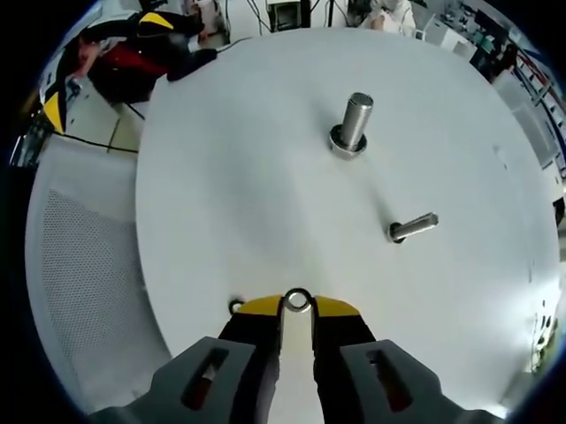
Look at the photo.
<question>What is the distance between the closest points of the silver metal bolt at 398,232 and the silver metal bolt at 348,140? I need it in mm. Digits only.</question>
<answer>67</answer>
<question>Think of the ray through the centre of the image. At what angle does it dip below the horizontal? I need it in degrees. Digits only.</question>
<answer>73</answer>
